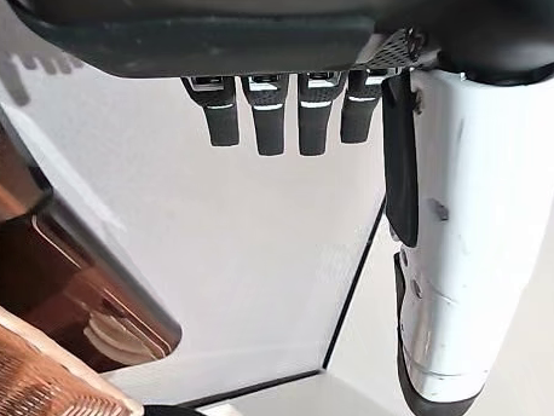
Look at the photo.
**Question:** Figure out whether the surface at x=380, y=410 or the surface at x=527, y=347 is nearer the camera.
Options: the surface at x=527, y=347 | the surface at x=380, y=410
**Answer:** the surface at x=527, y=347

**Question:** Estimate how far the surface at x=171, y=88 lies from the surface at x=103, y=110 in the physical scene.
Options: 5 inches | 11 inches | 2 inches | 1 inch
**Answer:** 5 inches

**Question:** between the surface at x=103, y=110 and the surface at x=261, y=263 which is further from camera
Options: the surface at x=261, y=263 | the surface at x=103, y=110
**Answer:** the surface at x=261, y=263

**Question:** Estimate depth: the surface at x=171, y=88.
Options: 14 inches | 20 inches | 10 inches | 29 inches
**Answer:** 29 inches

